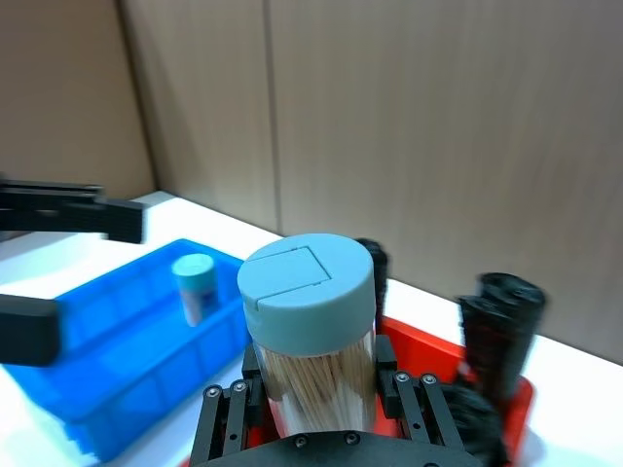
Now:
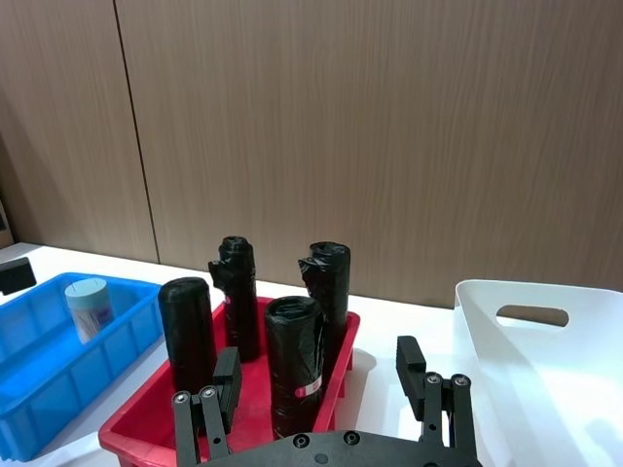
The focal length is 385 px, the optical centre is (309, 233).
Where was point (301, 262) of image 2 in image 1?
[463, 302]
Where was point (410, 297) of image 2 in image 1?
[606, 350]
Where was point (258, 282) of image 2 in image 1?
[387, 279]
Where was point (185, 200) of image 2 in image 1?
[315, 170]
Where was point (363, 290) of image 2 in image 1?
hidden
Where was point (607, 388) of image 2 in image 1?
out of view
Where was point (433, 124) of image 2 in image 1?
out of view
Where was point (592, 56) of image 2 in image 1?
out of view
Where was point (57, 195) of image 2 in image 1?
[192, 148]
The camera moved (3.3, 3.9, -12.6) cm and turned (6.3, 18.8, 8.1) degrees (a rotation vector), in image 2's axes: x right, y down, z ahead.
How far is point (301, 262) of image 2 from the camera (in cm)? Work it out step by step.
Match in image 1: (463, 302)
Lens distortion: small
Without the rotation = (463, 302) rotated by (-6.3, -18.8, -8.1) degrees = (342, 327)
Shift in y = 327 - 262 = 65 px
Pixels from centre = 327 - 233 = 94 px
Depth = (focal length × move down - pixels from centre × move ahead) / shift = (385 × 3.9 - 94 × (-12.6)) / 65 = (1501.5 - (-1184.4)) / 65 = 2685.9 / 65 = 41.3 cm
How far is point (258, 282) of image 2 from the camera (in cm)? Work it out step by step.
Match in image 1: (387, 279)
Lens distortion: small
Without the rotation = (387, 279) rotated by (-6.3, -18.8, -8.1) degrees = (269, 319)
Shift in y = 319 - 282 = 37 px
Pixels from centre = 319 - 233 = 86 px
Depth = (focal length × move down - pixels from centre × move ahead) / shift = (385 × 3.9 - 86 × (-12.6)) / 37 = (1501.5 - (-1083.6)) / 37 = 2585.1 / 37 = 69.9 cm
